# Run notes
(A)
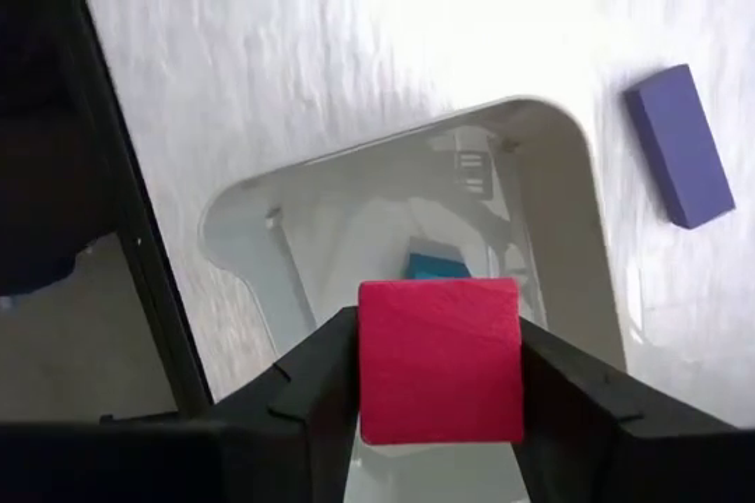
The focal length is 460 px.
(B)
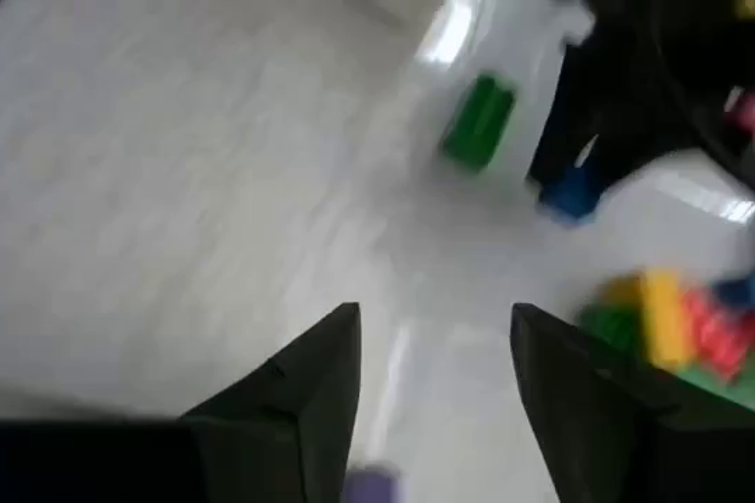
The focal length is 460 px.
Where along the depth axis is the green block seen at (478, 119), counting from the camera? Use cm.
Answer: about 29.2 cm
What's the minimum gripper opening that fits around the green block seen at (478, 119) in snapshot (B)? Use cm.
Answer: about 3.0 cm
